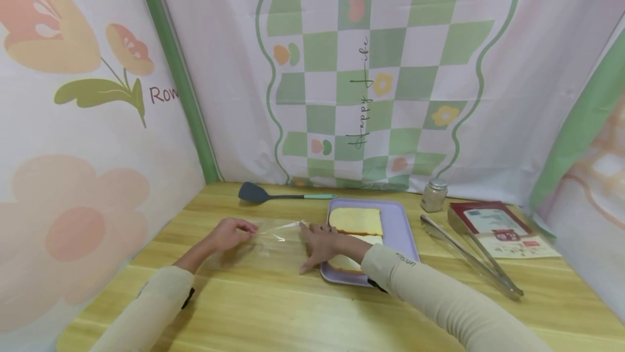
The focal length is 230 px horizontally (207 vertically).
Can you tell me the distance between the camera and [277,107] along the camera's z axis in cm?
64.6

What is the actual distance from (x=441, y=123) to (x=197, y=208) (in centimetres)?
76.9

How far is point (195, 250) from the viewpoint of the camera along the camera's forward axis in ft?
1.563

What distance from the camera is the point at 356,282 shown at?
49.7 centimetres

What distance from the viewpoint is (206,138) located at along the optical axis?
2.560 feet

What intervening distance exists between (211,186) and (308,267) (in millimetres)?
517

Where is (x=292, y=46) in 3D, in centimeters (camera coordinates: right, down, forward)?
(-2.1, -34.2, 55.4)

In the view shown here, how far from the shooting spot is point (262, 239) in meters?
0.630

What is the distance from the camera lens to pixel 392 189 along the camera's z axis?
2.594ft

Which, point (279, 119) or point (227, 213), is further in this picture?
point (227, 213)

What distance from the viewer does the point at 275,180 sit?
0.837 metres

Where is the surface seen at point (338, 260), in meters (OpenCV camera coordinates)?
(0.085, 0.213, 0.529)

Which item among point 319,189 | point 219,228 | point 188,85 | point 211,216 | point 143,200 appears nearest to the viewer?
point 219,228

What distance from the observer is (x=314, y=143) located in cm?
67.7

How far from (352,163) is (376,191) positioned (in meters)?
0.181

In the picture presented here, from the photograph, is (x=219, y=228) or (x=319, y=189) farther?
(x=319, y=189)

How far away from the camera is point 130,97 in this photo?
518 mm

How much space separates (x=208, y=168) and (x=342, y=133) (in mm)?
502

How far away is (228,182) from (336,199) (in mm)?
421

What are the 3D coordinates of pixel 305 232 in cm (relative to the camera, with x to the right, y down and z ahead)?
(1.0, 15.1, 56.4)

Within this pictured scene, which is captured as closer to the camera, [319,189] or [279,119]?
[279,119]

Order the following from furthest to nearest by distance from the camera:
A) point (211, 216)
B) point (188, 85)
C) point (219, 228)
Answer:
point (211, 216) → point (188, 85) → point (219, 228)

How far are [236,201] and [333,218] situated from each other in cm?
34.0
